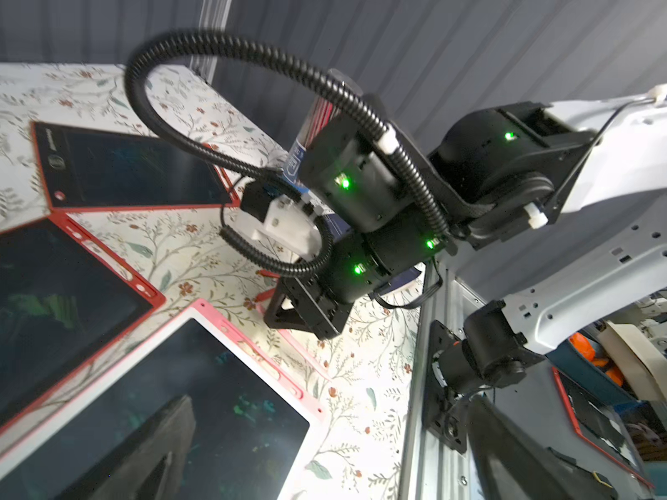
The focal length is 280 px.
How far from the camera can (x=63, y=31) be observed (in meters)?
0.425

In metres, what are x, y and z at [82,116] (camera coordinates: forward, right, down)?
(0.383, -0.351, -0.176)

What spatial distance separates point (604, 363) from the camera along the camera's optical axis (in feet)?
2.216

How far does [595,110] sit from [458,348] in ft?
1.066

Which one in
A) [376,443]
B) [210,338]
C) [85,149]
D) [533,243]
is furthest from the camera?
[533,243]

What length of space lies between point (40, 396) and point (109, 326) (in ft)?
0.205

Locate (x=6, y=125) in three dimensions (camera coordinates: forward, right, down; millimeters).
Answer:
(315, -379, -136)

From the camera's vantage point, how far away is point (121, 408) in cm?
22.1

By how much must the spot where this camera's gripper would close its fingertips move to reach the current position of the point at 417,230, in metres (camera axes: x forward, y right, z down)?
(0.109, 0.063, -0.063)

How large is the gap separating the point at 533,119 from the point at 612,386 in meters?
0.786

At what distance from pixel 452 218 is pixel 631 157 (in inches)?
4.49

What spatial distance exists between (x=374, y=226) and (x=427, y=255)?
0.169 ft

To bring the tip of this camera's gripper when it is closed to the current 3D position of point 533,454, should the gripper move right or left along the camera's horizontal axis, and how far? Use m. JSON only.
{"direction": "right", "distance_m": 0.050}

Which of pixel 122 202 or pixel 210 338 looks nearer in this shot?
pixel 210 338

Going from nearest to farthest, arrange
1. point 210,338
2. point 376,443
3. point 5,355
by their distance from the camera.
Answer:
point 5,355 → point 210,338 → point 376,443

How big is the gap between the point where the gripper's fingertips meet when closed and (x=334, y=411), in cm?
25.8

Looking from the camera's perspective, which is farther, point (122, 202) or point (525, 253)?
point (525, 253)

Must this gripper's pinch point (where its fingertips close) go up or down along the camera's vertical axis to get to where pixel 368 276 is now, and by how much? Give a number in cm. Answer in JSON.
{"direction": "up", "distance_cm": 3.0}

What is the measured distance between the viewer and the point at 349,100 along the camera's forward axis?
134 mm

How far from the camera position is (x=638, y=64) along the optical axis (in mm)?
442

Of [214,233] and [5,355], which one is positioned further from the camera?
[214,233]

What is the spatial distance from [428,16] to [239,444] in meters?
0.657

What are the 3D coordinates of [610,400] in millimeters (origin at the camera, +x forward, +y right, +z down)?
(686, 661, 337)

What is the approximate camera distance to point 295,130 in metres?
0.685

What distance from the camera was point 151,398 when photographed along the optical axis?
236 millimetres

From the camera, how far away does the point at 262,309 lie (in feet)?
1.156

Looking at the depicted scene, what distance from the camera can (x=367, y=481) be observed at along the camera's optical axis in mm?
296
